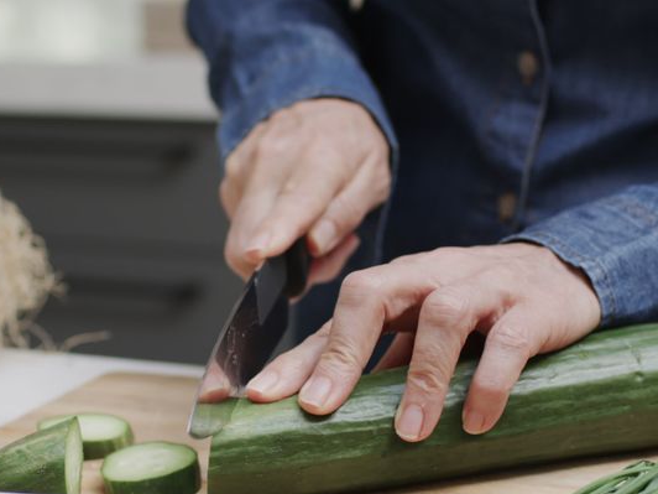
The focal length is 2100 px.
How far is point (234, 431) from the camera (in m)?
0.945
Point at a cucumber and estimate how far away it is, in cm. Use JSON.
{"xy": [534, 419], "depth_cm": 96.5}
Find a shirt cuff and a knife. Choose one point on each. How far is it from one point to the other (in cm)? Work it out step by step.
Shirt cuff: at (627, 254), depth ~ 100.5 cm
Knife: at (249, 338), depth ~ 101.5 cm
Gap across the image ~ 18.6 cm
Depth gap = 101.5 - 100.5 = 1.0 cm
Straight-line distance = sqrt(gap across the image**2 + depth gap**2) = sqrt(18.6**2 + 1.0**2) = 18.6 cm
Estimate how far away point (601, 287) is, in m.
0.999
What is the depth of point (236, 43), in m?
1.235
